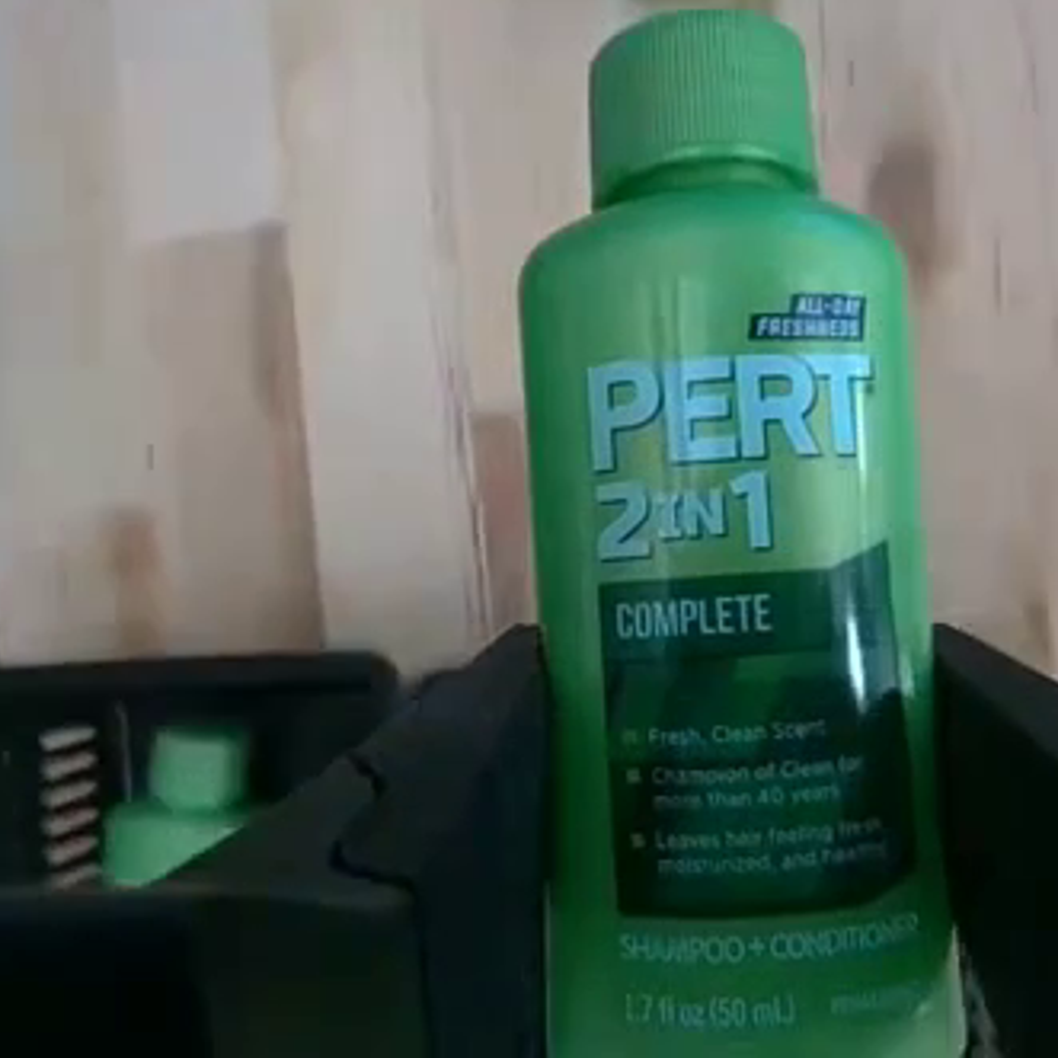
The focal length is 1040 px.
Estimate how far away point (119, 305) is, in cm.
26.9
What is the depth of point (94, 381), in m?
0.269
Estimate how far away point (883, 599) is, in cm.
8.7
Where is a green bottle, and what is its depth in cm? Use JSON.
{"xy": [749, 928], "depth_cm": 8.2}
